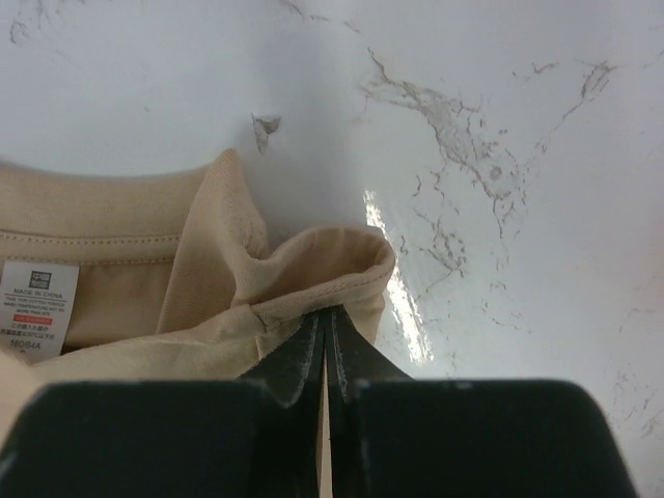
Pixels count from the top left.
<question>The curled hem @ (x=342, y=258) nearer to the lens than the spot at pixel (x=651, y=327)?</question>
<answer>yes</answer>
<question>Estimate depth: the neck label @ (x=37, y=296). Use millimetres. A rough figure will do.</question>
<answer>approx. 141mm</answer>
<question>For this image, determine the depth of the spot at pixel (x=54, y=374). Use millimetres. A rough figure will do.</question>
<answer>approx. 140mm</answer>
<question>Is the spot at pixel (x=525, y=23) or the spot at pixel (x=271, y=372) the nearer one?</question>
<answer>the spot at pixel (x=271, y=372)</answer>
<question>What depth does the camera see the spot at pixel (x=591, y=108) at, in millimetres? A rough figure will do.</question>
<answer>approx. 137mm</answer>
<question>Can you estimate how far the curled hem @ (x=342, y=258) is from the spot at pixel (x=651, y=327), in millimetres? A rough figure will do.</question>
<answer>approx. 134mm</answer>
